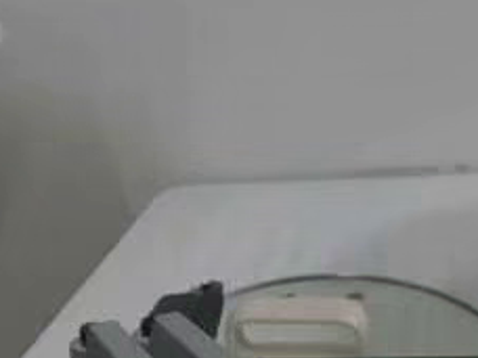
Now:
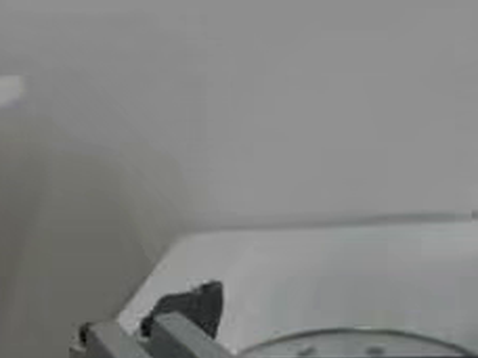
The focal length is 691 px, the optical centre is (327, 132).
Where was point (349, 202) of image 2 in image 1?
[333, 155]
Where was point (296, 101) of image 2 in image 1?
[281, 52]
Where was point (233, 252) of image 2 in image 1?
[217, 205]
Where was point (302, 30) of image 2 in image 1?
out of view
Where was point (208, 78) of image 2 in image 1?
[192, 28]
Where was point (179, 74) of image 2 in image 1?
[162, 24]
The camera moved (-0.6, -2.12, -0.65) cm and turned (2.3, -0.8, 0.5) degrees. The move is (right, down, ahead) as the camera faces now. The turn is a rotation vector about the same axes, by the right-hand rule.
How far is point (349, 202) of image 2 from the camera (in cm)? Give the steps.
In image 1: (333, 155)
Lens distortion: small
With the camera's turn undone = (333, 155) rotated by (-2.3, 0.8, -0.5) degrees = (343, 183)
Shift in y = 183 - 202 = -19 px
Pixels from centre = 183 - 132 = 51 px
Depth = (focal length × move down - pixels from centre × move ahead) / shift = (691 × (-2.12) - 51 × (-0.65)) / (-19) = (-1464.92 - (-33.15)) / (-19) = -1431.77 / (-19) = 75.4 cm
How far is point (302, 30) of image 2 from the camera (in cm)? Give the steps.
In image 1: out of view, so can't triangulate
Depth by eye ≈ 72.1 cm
